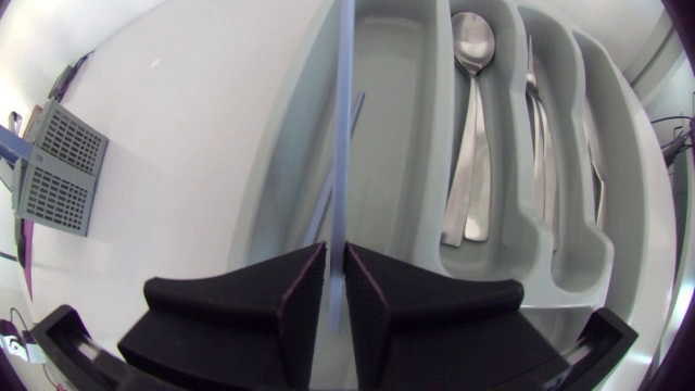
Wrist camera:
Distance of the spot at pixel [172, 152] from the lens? ~0.193 meters
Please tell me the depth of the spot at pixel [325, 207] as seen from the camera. ~0.155 meters
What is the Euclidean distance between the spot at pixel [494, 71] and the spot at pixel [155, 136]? ~0.328 meters
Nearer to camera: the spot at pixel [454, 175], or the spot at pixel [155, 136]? the spot at pixel [454, 175]
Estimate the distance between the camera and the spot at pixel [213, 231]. ~0.162 meters
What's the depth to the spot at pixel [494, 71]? ~0.159 meters
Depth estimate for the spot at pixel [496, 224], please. ~0.134 meters
